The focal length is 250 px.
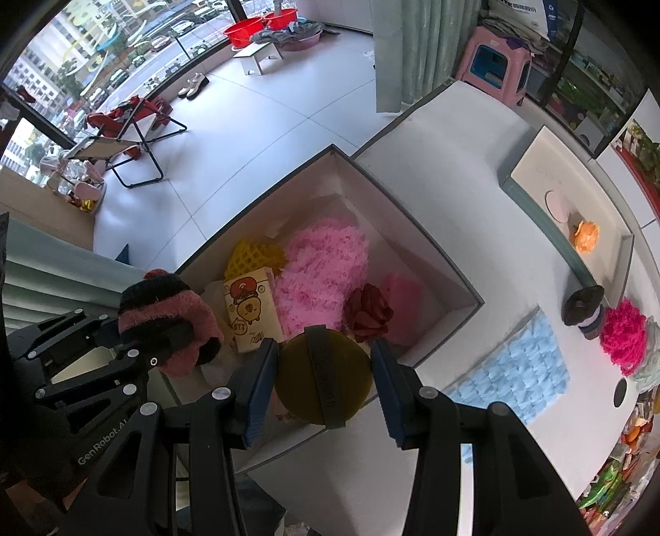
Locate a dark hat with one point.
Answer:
[583,309]

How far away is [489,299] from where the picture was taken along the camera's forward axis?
0.850ft

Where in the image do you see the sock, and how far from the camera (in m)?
[165, 322], 0.123 m

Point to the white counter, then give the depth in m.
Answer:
[453,136], 0.311 m

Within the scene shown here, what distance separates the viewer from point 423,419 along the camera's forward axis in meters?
0.068

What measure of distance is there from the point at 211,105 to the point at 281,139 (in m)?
0.736

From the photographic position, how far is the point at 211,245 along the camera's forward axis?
22.8 centimetres

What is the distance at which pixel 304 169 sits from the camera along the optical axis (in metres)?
0.226

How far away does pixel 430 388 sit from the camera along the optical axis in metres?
0.078

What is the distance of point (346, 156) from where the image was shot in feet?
0.707

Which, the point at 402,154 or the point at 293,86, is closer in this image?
the point at 402,154

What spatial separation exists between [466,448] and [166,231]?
1328 millimetres

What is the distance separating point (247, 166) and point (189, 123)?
74.5cm

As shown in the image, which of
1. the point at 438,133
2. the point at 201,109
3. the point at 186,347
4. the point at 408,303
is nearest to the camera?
the point at 186,347

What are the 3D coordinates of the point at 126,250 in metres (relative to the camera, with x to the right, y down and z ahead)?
(-1.090, -0.175, 1.088)

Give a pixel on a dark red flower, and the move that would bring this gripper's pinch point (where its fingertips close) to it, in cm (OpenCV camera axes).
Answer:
[369, 313], offset (3.6, -1.0, 7.5)

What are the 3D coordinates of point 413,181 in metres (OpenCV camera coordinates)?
(0.120, -0.134, 0.306)

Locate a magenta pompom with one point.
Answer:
(623, 338)

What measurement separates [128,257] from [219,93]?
3.944ft

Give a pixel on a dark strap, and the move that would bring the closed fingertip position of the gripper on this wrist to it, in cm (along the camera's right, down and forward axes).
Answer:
(321, 379), offset (-0.2, 0.8, -1.9)

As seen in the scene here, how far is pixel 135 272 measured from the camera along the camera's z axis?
27.97 inches

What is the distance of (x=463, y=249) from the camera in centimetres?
27.7

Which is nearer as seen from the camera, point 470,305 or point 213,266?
point 470,305
